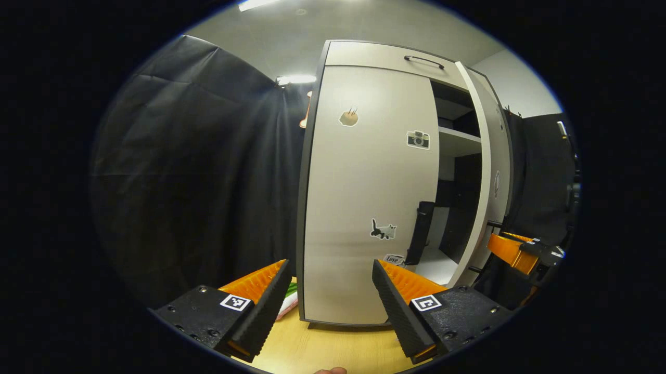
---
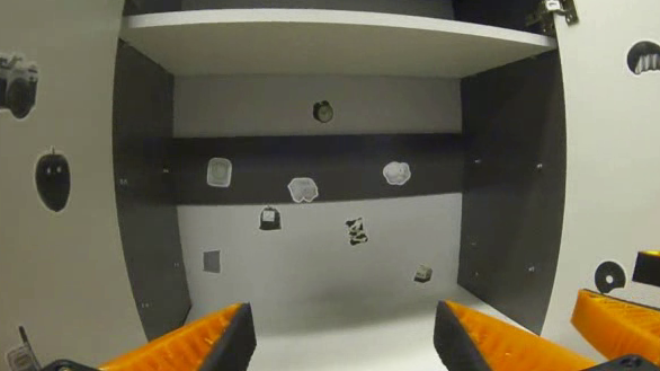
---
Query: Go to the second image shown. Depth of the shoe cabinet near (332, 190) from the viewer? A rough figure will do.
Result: The shoe cabinet near (332, 190) is at a depth of 20 inches.
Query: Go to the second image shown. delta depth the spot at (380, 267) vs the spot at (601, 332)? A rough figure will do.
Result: The extra depth of the spot at (380, 267) over the spot at (601, 332) is 16 inches.
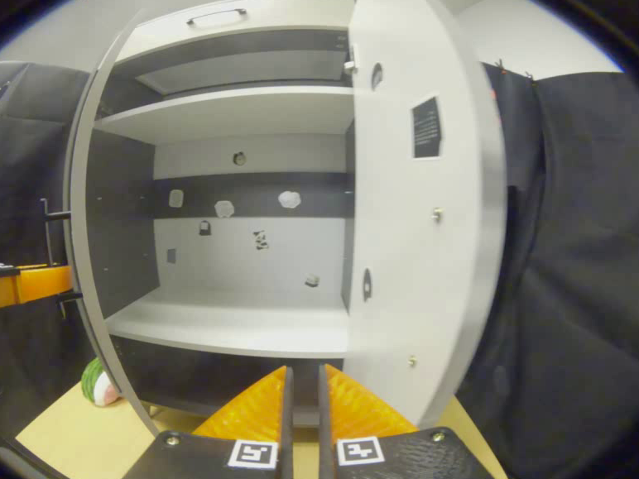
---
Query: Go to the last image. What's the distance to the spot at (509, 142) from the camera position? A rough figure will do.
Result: Along the camera's viewing axis, the spot at (509, 142) is 27 inches out.
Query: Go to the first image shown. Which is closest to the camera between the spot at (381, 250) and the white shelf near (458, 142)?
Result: Of the spot at (381, 250) and the white shelf near (458, 142), the shallower in depth is the spot at (381, 250).
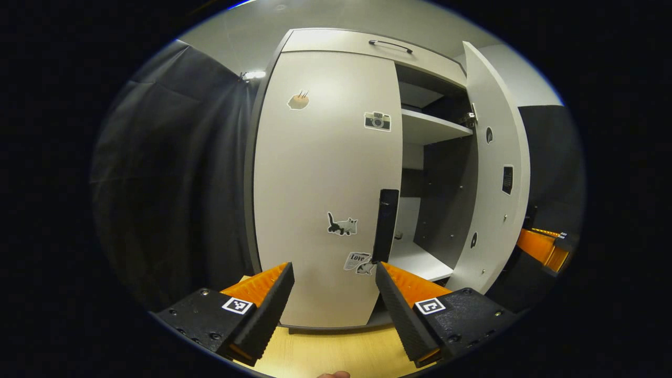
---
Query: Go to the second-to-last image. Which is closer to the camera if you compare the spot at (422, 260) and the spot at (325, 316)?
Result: Between the spot at (422, 260) and the spot at (325, 316), the one closer to the camera is the spot at (422, 260).
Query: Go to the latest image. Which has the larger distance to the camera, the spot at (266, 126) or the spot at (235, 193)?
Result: Of the spot at (266, 126) and the spot at (235, 193), the more remote from the camera is the spot at (235, 193).
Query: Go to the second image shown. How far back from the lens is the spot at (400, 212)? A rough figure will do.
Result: From the lens, the spot at (400, 212) is about 20 inches away.
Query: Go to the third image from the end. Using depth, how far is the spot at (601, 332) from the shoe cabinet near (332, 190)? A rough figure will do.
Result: Measured point to point, the spot at (601, 332) and the shoe cabinet near (332, 190) are 16 inches apart.
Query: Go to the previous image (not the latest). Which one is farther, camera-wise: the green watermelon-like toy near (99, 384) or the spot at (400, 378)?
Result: For the green watermelon-like toy near (99, 384) versus the spot at (400, 378), the deeper object is the green watermelon-like toy near (99, 384).
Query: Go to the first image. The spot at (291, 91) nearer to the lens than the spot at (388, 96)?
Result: no
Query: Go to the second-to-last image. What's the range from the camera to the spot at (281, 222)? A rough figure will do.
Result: From where the picture was taken, the spot at (281, 222) is about 23 inches away.
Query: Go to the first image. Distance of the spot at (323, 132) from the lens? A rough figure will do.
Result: The camera depth at the spot at (323, 132) is 12 inches.
